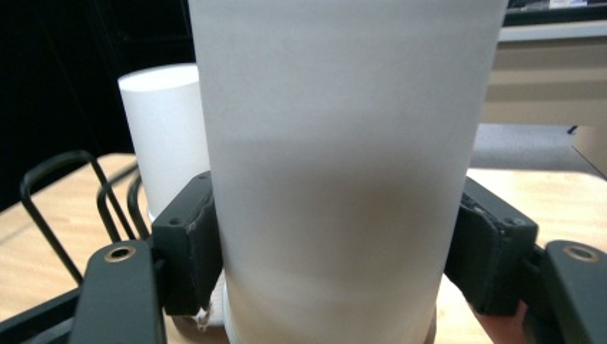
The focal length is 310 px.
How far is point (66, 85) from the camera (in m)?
1.18
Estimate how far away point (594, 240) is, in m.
0.30
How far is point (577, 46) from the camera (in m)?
1.19
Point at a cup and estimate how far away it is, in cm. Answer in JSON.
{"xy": [344, 172], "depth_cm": 5.2}
